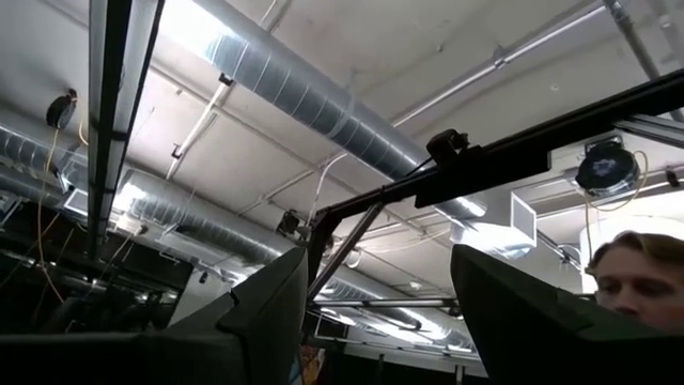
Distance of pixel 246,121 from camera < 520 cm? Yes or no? Yes.
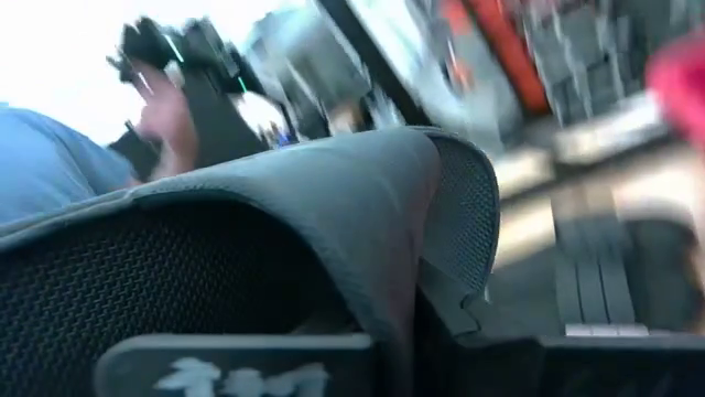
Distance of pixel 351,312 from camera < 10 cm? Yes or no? Yes.
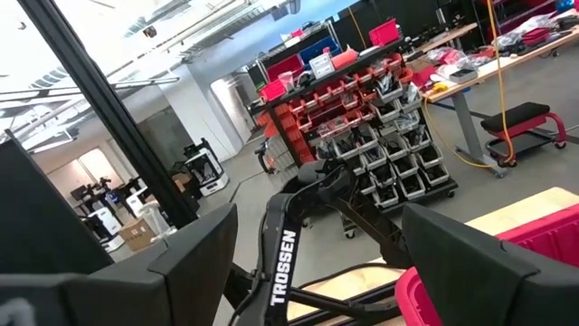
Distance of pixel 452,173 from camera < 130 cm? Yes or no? No.
